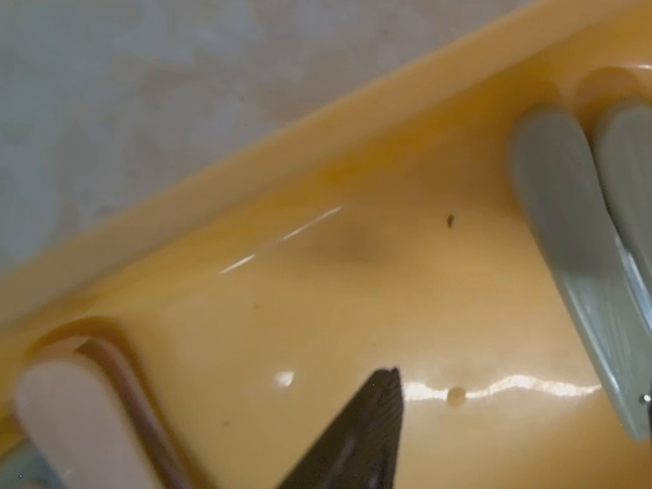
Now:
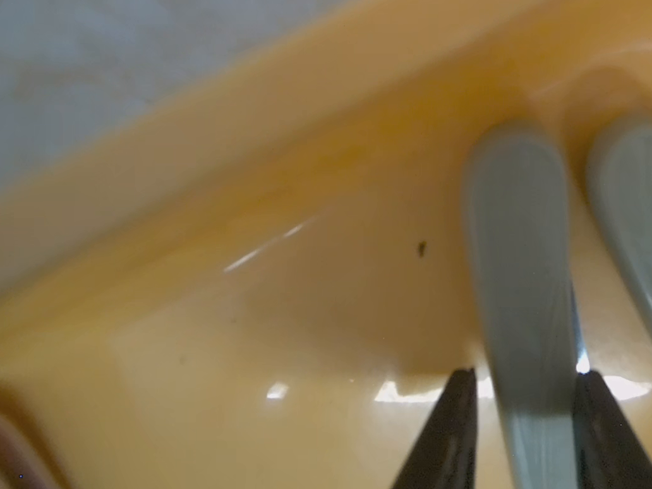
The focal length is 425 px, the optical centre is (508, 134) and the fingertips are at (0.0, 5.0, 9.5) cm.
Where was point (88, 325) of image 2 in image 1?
[183, 275]
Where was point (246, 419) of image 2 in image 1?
[302, 358]
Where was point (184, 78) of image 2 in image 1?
[272, 82]
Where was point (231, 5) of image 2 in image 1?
[311, 25]
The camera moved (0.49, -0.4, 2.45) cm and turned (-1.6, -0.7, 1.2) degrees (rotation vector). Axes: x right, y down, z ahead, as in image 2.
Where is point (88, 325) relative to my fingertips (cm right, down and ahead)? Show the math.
In image 1: (183, 275)
Lens distortion: small
Corrected for the turn = (183, 275) rotated by (1.6, 0.7, -1.2) degrees = (197, 267)
Shift in x = 197 − 88 = 109 px
Pixels from centre = 197 − 508 = -311 px
Depth = (focal length × move right − pixels from centre × move ahead) / shift = (425 × 0.49 − (-311) × 2.45) / 109 = (208.25 − (-761.95)) / 109 = 970.2 / 109 = 8.9 cm
Right of the camera ≈ -8.9 cm
Down from the camera ≈ 3.7 cm
From the fingertips = (right, down, depth) − fingertips = (-8.9, 3.7, 8.9) − (0.0, 5.0, 9.5) = (-8.9, -1.3, -0.6) cm
Would closing now pinch that exact spot? no
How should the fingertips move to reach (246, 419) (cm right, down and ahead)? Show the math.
In image 1: (302, 358)
Lens distortion: small
Corrected for the turn = (302, 358) rotated by (1.6, 0.7, -1.2) degrees = (316, 346)
Shift in y = 346 − 419 = -73 px
Pixels from centre = 346 − 134 = 212 px
Depth = (focal length × move down − pixels from centre × move ahead) / shift = (425 × (-0.4) − 212 × 2.45) / (-73) = (-170 − 519.4) / (-73) = -689.4 / (-73) = 9.4 cm
Right of the camera ≈ -5.9 cm
Down from the camera ≈ 5.9 cm
From the fingertips = (right, down, depth) − fingertips = (-5.9, 5.9, 9.4) − (0.0, 5.0, 9.5) = (-5.9, 0.9, -0.1) cm
Would closing now pinch that exact spot? no
